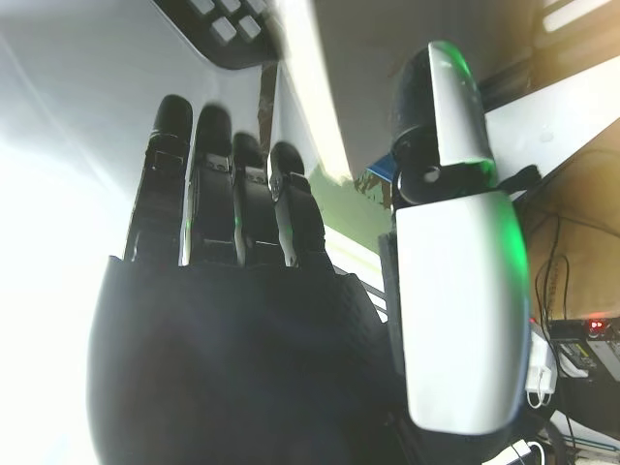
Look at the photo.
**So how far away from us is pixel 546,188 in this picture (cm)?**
95.7 centimetres

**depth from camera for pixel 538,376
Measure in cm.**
81.9 centimetres

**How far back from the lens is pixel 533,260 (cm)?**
87.2 centimetres

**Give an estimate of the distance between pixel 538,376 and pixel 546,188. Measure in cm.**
54.7 centimetres

